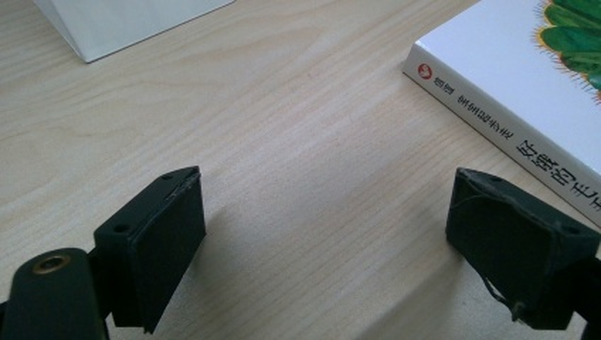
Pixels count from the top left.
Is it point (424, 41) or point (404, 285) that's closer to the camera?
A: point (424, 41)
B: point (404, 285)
B
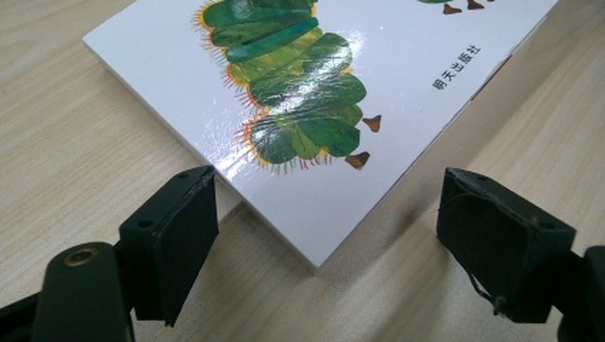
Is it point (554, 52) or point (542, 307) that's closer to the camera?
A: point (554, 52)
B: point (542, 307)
B
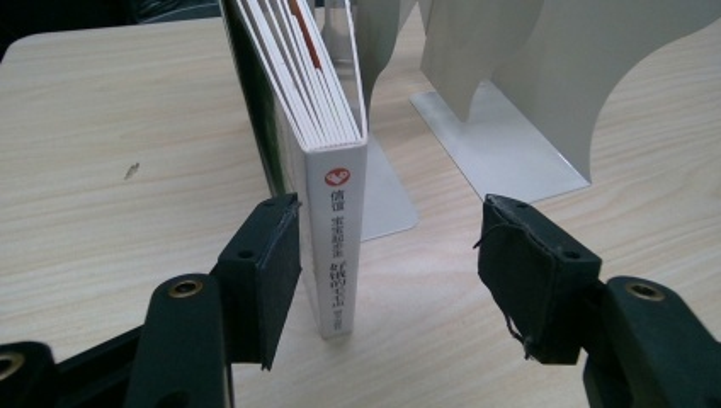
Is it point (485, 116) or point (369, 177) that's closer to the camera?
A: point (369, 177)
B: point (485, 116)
A
